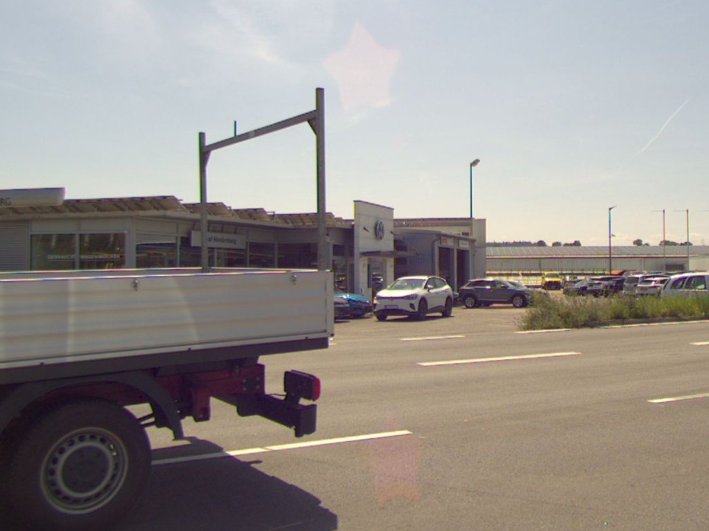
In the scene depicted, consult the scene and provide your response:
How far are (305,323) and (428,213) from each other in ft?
226

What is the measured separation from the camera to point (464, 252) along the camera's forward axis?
50.7 metres

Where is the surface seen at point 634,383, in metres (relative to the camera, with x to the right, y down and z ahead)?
(3.35, 1.36, 8.03)

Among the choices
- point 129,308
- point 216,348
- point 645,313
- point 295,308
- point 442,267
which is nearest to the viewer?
point 129,308

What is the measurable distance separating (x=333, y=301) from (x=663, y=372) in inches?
245

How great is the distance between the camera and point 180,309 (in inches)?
155

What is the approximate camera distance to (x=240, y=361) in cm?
468

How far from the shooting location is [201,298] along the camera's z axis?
4.05 meters

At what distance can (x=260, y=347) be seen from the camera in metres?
4.22

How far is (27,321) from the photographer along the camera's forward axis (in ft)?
11.6

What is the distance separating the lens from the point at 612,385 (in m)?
7.89

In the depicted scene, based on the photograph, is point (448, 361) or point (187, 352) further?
point (448, 361)

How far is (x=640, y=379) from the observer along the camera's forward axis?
27.4 ft

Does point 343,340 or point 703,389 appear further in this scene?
point 703,389

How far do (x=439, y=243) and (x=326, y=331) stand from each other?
160 ft

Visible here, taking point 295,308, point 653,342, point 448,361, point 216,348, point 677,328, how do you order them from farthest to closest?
point 677,328
point 653,342
point 448,361
point 295,308
point 216,348

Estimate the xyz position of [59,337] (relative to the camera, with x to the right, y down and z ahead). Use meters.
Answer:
(-1.50, 0.35, 3.64)

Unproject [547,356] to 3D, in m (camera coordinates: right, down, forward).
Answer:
(2.96, 1.35, 10.39)

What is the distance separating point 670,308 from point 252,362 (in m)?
15.7

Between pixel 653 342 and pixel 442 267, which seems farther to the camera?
pixel 442 267

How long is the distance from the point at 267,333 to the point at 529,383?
479 centimetres

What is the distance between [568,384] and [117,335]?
18.8 ft

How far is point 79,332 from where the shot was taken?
367 cm
